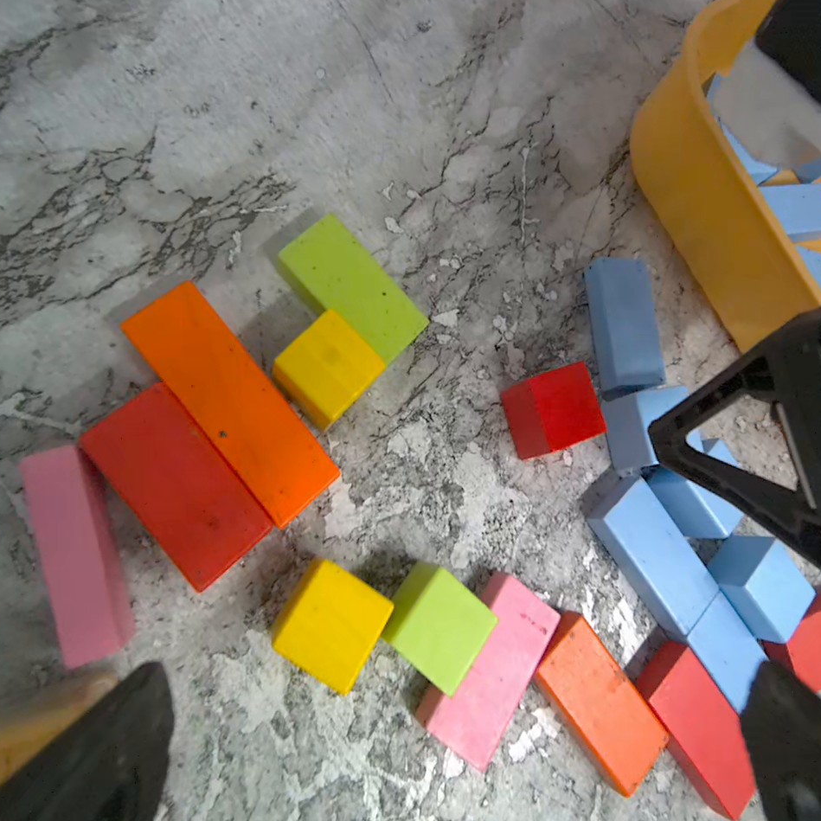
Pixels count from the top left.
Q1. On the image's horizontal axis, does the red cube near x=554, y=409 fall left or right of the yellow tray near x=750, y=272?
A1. Left.

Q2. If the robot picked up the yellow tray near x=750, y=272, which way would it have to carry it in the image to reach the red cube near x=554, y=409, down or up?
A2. Down.

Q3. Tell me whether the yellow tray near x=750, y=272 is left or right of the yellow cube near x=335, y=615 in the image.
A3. Right.

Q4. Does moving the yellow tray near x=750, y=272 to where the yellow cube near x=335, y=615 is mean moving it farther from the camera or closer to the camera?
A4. Closer.

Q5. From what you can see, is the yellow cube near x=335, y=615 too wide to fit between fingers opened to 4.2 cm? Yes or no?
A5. No.

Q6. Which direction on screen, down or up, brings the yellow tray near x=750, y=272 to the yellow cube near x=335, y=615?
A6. Down.

